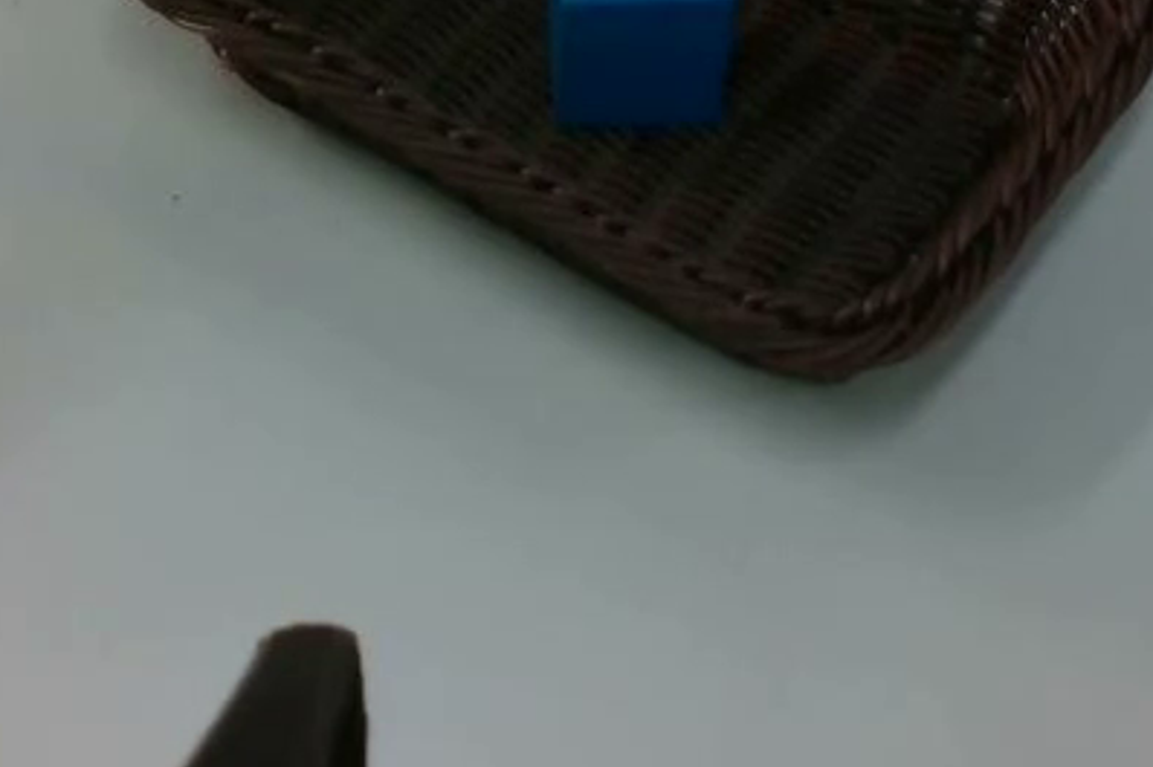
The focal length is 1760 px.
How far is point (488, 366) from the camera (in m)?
0.487
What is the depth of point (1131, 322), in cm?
49.2
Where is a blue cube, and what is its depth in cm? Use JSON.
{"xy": [647, 10], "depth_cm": 49.4}
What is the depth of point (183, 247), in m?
0.521
